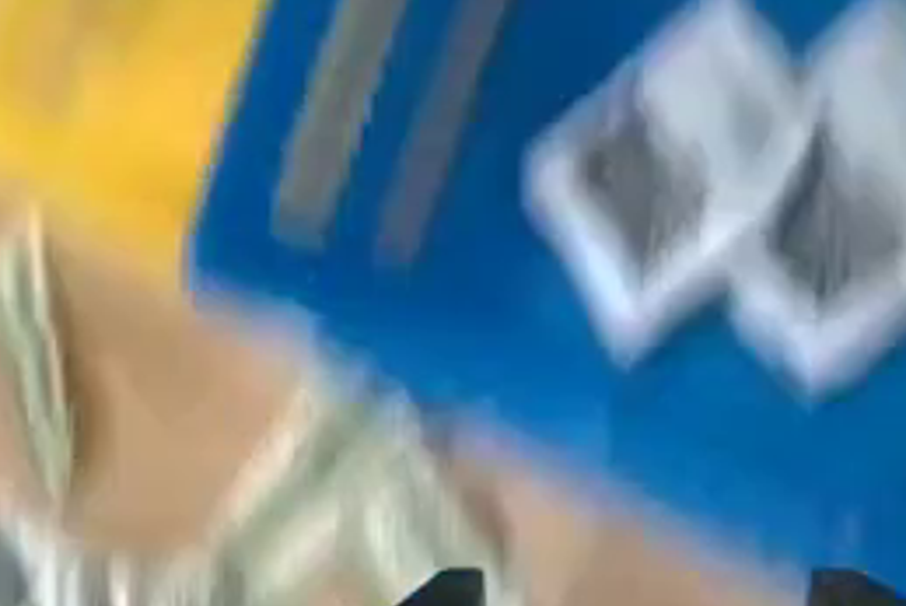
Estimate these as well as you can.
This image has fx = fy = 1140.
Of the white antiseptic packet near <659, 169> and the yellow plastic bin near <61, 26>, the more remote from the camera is the yellow plastic bin.
